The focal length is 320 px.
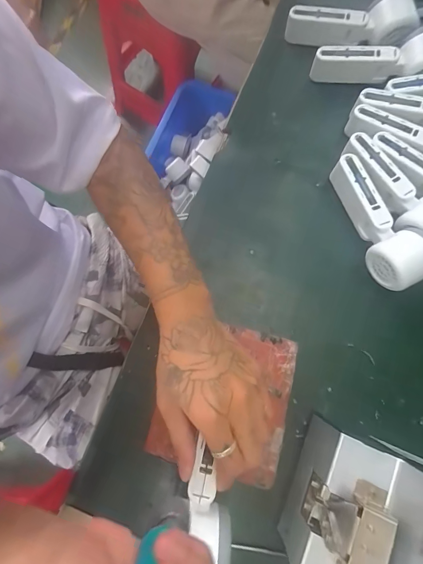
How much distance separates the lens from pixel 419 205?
374 mm

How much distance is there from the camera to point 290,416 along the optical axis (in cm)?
36.9

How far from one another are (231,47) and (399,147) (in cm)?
62.3

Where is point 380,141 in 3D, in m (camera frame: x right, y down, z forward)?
(0.204, -0.171, 0.391)

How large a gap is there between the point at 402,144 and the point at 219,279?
27.3 cm

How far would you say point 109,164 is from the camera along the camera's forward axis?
32.3 cm

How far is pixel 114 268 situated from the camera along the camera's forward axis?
53.9cm

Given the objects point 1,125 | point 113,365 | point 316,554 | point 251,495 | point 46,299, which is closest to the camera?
point 1,125

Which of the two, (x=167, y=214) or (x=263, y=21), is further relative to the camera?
(x=263, y=21)

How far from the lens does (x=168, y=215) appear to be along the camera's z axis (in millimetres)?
334

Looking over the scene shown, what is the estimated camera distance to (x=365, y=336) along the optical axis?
39.1cm

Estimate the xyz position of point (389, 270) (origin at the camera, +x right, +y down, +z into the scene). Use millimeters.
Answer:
(198, -14, 367)

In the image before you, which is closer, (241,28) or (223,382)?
(223,382)

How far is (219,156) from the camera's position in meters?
0.42

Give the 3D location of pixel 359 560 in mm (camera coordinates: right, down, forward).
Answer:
(111, 210, 256)

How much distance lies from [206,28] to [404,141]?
0.66 meters

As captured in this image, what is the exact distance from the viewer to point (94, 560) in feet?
0.56

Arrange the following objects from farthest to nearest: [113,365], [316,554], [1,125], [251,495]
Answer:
1. [113,365]
2. [251,495]
3. [316,554]
4. [1,125]

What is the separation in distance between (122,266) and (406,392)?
43.8 cm

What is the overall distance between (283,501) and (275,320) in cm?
19.2

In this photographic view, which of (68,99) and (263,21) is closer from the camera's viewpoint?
(68,99)

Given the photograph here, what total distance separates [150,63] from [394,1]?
1.15 m

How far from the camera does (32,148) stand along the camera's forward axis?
28.2 centimetres
